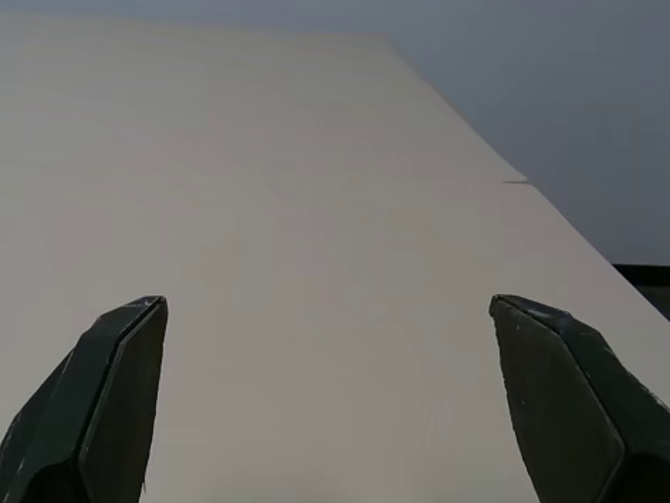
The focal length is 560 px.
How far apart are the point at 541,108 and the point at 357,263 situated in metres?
0.78

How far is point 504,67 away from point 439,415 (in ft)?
2.67

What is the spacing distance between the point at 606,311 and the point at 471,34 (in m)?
0.66

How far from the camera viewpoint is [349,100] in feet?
2.05

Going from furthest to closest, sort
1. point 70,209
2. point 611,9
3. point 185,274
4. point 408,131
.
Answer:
point 611,9 → point 408,131 → point 70,209 → point 185,274

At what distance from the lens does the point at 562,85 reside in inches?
38.80

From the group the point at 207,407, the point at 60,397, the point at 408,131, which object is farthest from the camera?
the point at 408,131

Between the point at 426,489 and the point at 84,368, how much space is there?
16.1 centimetres

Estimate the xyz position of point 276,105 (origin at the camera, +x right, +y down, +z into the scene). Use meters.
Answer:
(-0.062, -0.151, 0.586)

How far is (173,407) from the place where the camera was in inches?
8.90

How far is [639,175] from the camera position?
3.737 ft

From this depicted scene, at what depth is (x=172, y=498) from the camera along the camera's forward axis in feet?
0.62

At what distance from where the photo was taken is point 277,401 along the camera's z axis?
9.37 inches

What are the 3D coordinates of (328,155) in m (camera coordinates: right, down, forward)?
(-0.007, -0.083, 0.493)

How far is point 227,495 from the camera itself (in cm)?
19.5

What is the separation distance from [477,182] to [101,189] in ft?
0.99

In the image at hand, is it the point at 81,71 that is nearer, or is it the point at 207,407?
the point at 207,407

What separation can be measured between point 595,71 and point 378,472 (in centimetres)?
95.6

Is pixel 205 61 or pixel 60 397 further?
pixel 205 61

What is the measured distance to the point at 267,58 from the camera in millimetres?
706

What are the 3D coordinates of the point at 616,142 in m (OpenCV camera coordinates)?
(0.516, -0.198, 1.082)

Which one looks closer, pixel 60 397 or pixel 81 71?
pixel 60 397

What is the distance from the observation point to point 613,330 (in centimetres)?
32.5
